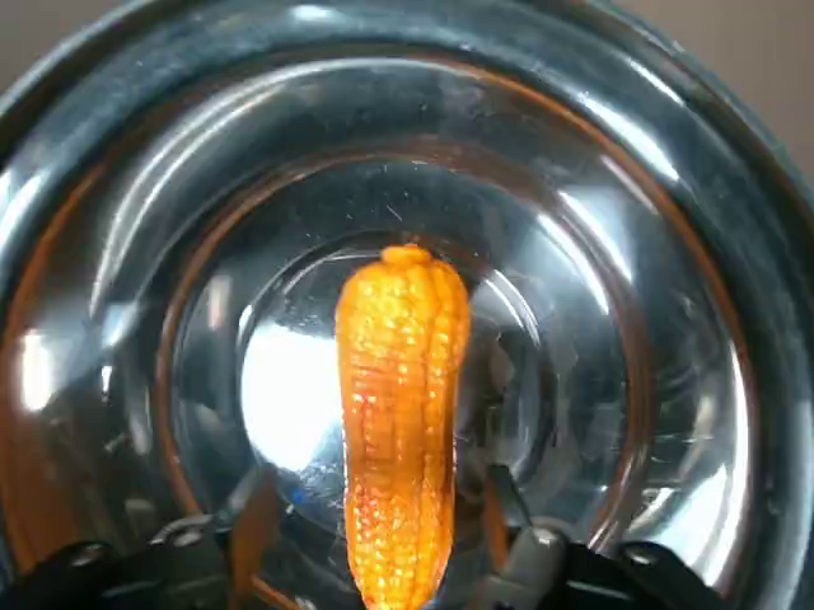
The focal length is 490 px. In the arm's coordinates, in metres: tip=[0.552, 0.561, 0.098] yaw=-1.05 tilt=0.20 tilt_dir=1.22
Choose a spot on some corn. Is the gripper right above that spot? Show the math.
Corn: pixel (401, 420)
Going straight down, the gripper lands at: (381, 479)
Gap right in the picture ≈ 0.008 m
Gap up in the picture ≈ 0.020 m
Picture right, in the arm's axes = (cos(yaw), sin(yaw)) = (cos(-1.05), sin(-1.05)) = (0.498, -0.867)
Picture up, in the arm's axes = (-sin(yaw), cos(yaw)) = (0.867, 0.498)
Move = gap right * picture right + gap up * picture up = 0.008 * (0.498, -0.867) + 0.020 * (0.867, 0.498) = (0.021, 0.003) m
New position = tip + move = (0.552, 0.561) + (0.021, 0.003) = (0.573, 0.564) m
Distance to move = sqrt(0.021^2 + 0.003^2) = 0.021 m
Lined up (within 0.02 m)? 0.021 >= 0.02, so no
